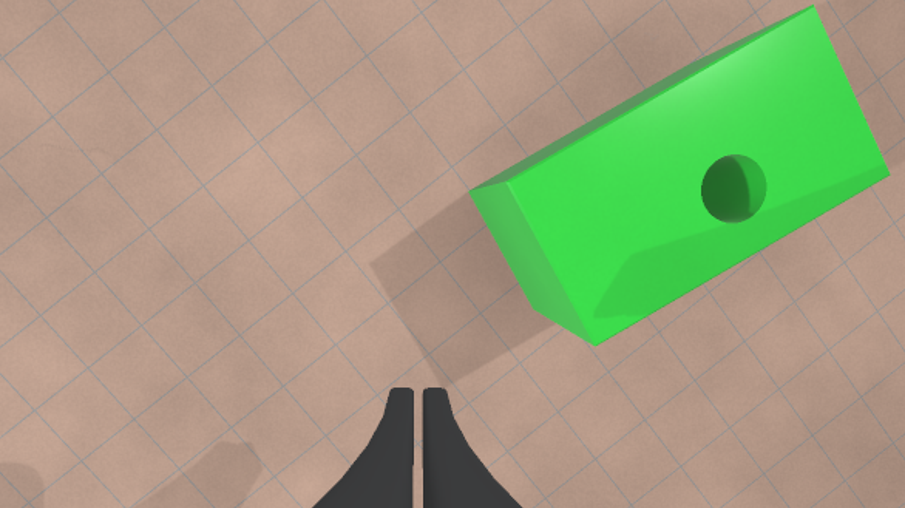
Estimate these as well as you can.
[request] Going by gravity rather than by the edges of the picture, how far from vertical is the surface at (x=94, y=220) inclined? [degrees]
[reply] Roughly 90°.
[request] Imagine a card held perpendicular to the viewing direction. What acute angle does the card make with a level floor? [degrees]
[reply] Roughly 9°.
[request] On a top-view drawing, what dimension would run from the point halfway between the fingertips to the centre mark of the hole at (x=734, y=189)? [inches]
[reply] Roughly 3 inches.
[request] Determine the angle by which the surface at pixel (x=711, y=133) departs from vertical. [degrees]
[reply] Roughly 90°.
